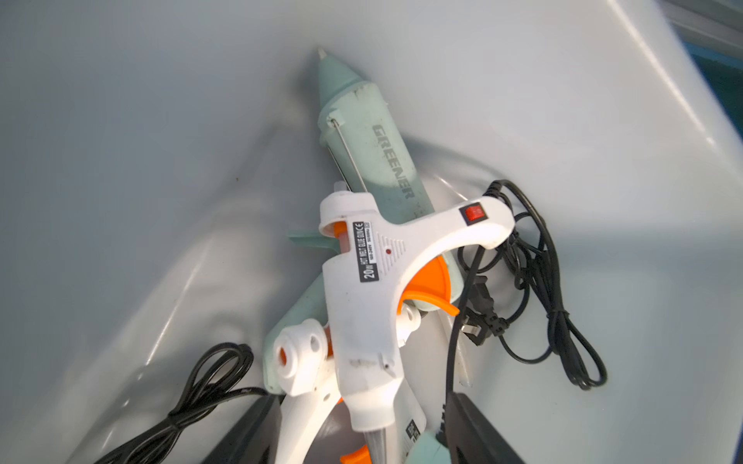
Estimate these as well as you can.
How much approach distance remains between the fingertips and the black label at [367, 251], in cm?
Around 5.4 centimetres to go.
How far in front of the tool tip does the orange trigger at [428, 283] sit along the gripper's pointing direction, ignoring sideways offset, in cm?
Roughly 5.6 centimetres.
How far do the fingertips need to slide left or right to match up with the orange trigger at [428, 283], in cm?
Approximately 3.3 centimetres to the right.
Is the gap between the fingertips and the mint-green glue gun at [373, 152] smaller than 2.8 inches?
no
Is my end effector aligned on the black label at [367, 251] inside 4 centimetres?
yes
